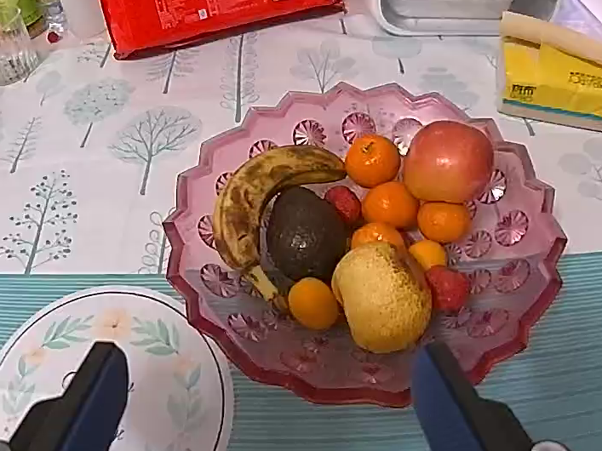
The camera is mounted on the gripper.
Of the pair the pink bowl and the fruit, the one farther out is the fruit.
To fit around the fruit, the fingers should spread 6.1 centimetres.
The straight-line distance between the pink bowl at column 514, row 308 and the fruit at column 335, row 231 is 13.5 centimetres.
